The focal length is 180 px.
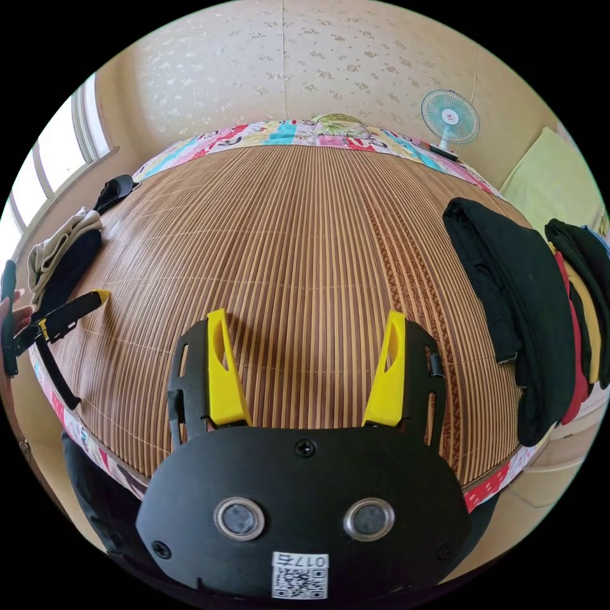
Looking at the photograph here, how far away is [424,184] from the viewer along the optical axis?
1.069ft

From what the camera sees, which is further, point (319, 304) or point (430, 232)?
point (430, 232)

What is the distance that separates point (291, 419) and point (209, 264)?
0.18 meters

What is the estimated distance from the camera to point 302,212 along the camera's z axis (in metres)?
0.24

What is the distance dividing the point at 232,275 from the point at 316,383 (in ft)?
0.45

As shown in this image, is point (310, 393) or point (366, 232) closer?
point (310, 393)

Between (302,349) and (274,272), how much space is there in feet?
0.28

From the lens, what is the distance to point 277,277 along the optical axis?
0.18m

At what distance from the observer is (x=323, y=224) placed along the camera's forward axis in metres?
0.22

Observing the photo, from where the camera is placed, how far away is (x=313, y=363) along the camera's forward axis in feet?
0.46

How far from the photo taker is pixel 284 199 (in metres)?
0.26

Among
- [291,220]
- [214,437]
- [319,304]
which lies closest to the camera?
[214,437]

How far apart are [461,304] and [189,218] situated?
42.0cm

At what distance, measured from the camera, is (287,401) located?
0.409 ft

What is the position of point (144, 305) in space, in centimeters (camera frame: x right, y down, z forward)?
(-19.0, -0.6, 16.1)

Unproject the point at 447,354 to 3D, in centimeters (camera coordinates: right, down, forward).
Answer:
(14.2, 4.3, 14.0)

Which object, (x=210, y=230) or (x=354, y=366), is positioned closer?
(x=354, y=366)

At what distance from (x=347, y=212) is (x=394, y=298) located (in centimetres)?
15.3

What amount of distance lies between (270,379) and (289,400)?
22 millimetres

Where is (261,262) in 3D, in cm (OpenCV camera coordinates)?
(-4.7, -5.3, 18.9)

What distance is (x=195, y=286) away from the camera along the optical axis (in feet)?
0.57

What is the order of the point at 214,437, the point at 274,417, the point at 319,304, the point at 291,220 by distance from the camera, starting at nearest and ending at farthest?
1. the point at 214,437
2. the point at 274,417
3. the point at 319,304
4. the point at 291,220

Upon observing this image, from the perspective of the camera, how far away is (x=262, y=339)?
147 millimetres
